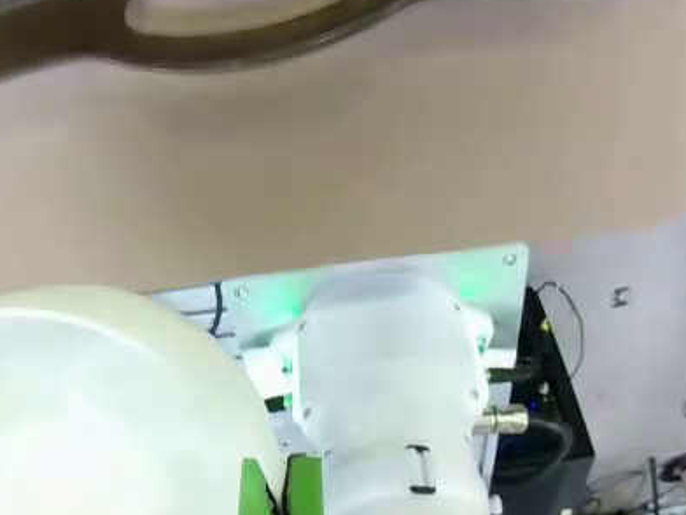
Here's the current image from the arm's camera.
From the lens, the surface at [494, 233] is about 29.5 centimeters away.
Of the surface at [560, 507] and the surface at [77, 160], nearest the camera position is the surface at [77, 160].
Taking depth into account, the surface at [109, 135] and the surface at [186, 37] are 7.1 centimeters apart.
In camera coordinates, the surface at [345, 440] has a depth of 41.4 centimeters.
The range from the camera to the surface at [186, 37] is 19.8 centimeters.
